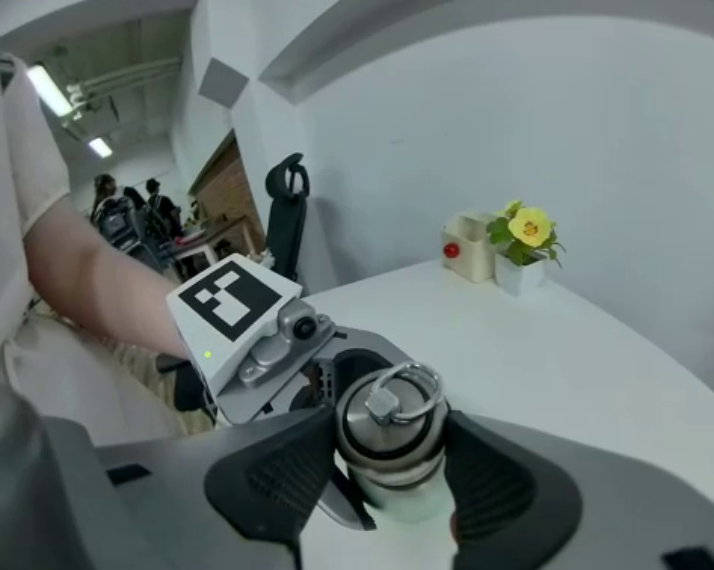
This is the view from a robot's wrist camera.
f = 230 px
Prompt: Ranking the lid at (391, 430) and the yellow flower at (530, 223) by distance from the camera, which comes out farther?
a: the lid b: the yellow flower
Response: b: the yellow flower

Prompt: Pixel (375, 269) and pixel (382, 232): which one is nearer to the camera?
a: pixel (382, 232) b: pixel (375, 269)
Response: a: pixel (382, 232)

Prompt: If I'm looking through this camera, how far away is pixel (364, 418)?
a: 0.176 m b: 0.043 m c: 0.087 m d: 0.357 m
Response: c: 0.087 m

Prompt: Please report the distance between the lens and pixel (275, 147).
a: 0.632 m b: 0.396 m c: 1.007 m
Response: c: 1.007 m

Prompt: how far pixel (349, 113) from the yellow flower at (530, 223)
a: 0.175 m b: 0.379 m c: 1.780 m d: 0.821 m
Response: d: 0.821 m

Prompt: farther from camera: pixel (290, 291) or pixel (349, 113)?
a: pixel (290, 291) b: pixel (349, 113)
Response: b: pixel (349, 113)

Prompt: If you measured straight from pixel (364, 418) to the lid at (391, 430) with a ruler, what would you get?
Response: 0.013 m

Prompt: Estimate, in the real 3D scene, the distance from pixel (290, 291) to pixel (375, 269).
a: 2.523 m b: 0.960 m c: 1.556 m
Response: b: 0.960 m

